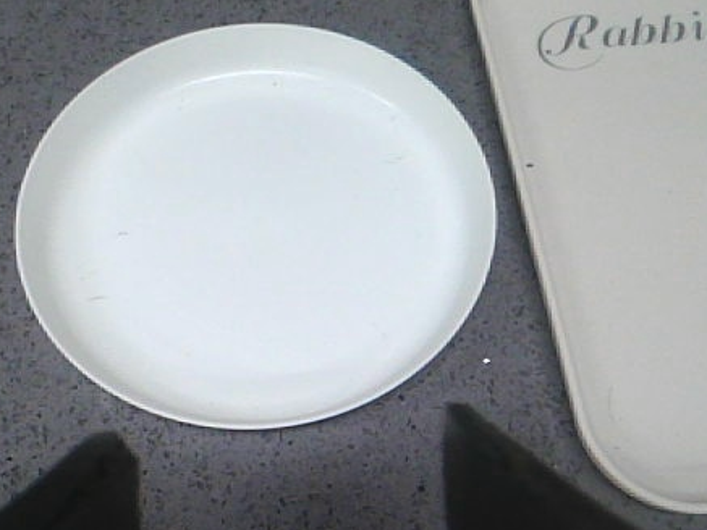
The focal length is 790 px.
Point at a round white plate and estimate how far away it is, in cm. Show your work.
Pixel: (254, 218)
Edge pixels: (15, 227), (495, 227)
Span in pixels = 495 - 15 = 480 px
Real span ≈ 18.5 cm
Distance = focal length * real span / span in pixels = 790 * 18.5 / 480 = 30.4 cm
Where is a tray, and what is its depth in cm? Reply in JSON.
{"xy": [673, 236], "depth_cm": 31.5}
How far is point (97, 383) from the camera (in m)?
0.279
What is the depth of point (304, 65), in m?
0.355
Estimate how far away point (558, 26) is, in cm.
36.9
